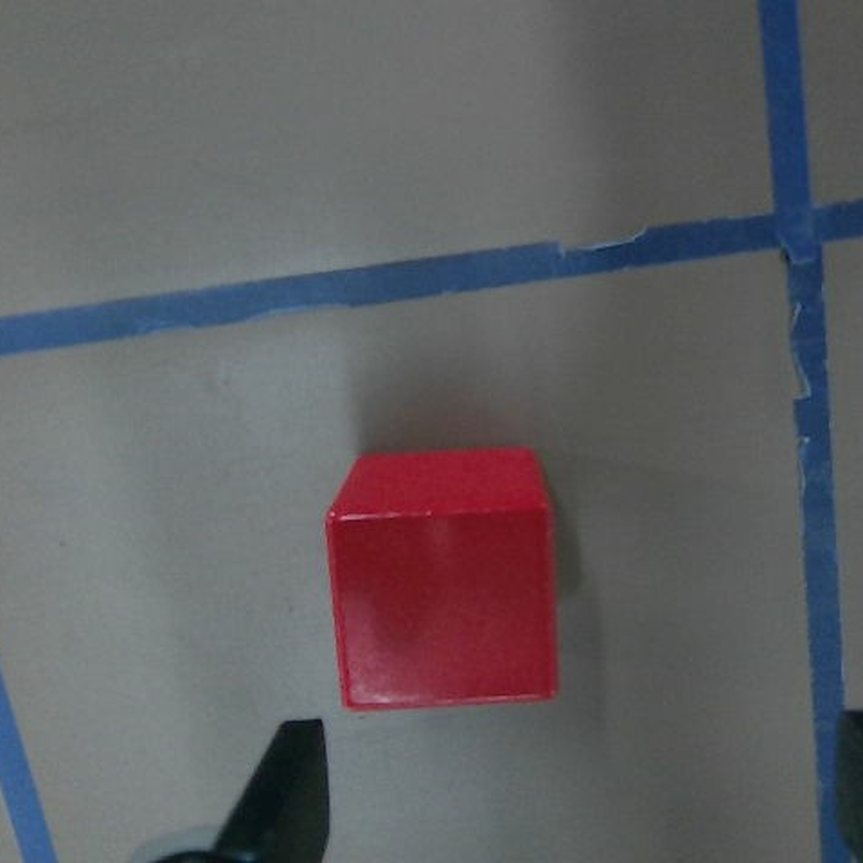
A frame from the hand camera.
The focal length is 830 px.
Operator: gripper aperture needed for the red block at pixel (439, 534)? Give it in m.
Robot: 0.048m
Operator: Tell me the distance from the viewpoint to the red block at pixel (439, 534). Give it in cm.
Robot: 18.1cm
